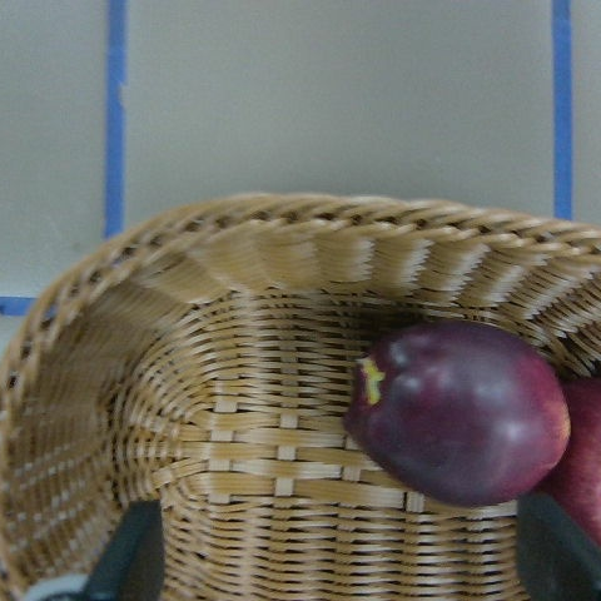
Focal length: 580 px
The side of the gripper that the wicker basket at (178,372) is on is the left.
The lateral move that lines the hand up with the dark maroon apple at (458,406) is 2.0 inches to the right.
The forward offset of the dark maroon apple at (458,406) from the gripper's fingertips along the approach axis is 2.5 inches.
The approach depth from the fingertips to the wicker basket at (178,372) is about 5.0 inches.
